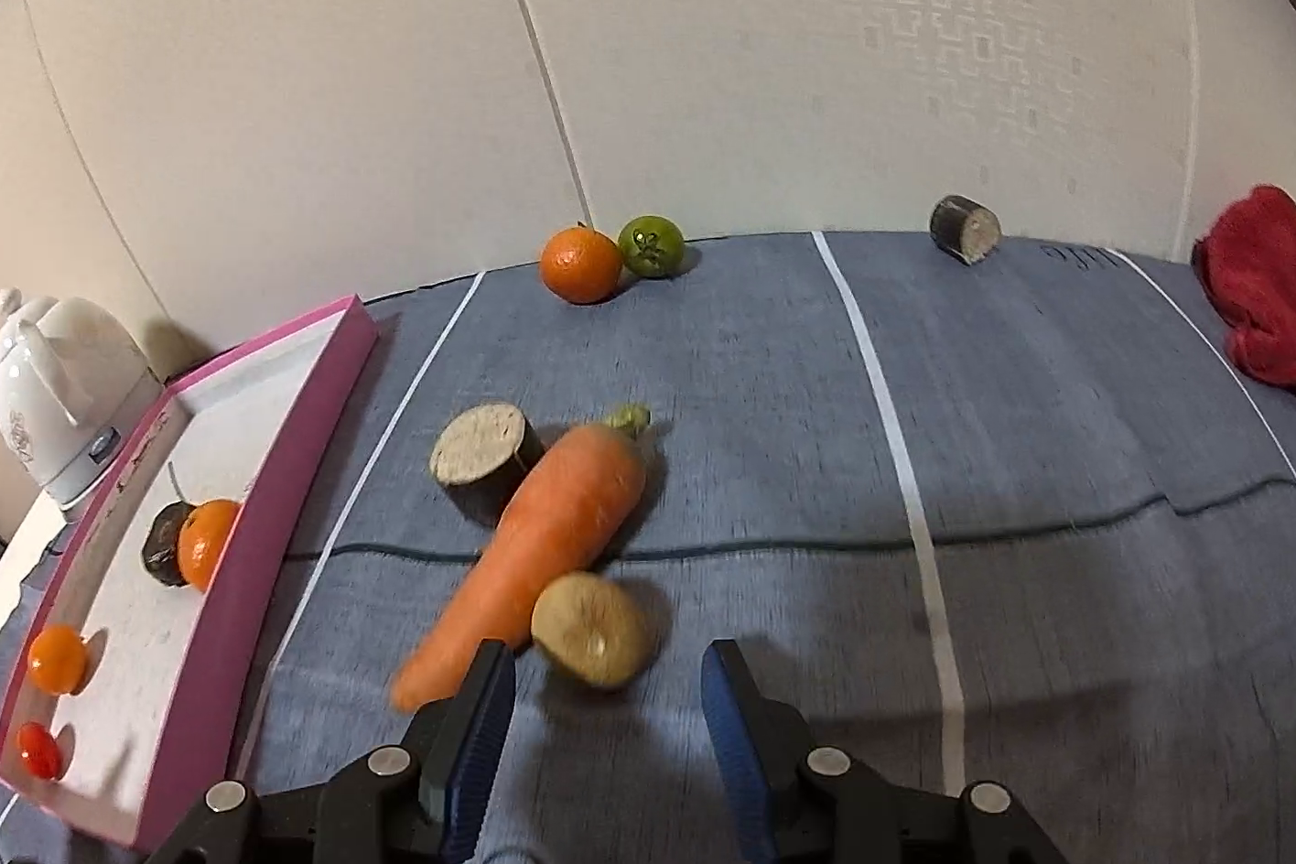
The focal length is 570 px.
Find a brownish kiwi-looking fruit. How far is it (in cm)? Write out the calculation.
Pixel: (594, 630)
Edge pixels: (549, 584), (638, 674)
Size in pixels = √((638 - 549)² + (674 - 584)²) = 127 px
Real size ≈ 2.9 cm
Distance from the camera = focal length · real size / size in pixels = 570 · 2.9 / 127 = 13.0 cm
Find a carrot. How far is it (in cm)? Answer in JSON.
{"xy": [542, 547], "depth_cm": 14.1}
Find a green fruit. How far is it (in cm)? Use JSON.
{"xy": [652, 245], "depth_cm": 24.5}
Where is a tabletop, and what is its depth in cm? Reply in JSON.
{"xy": [1031, 415], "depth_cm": 15.3}
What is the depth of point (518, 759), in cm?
12.6
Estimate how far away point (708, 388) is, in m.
0.199
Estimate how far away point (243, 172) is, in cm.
26.6
